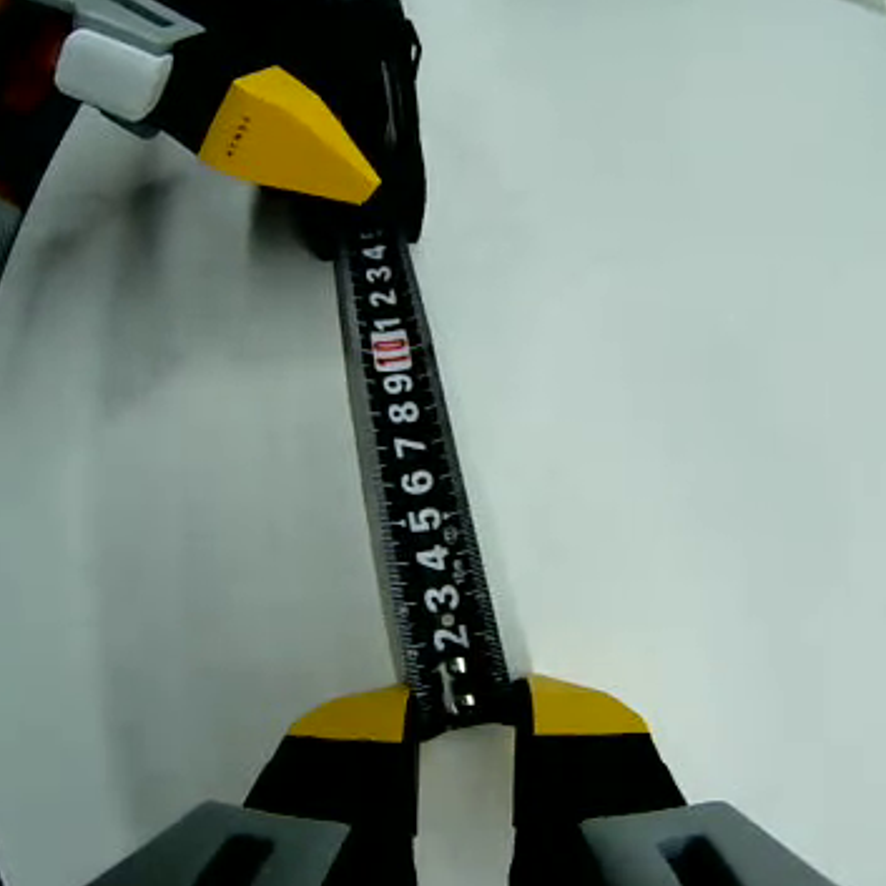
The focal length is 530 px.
Query: width of the tape measure at (430, 568)? Use inches.
Result: roughly 0.9 inches
Query: From the camera, how far is the tape measure at (430, 568)? Use inches.
Result: roughly 4.6 inches
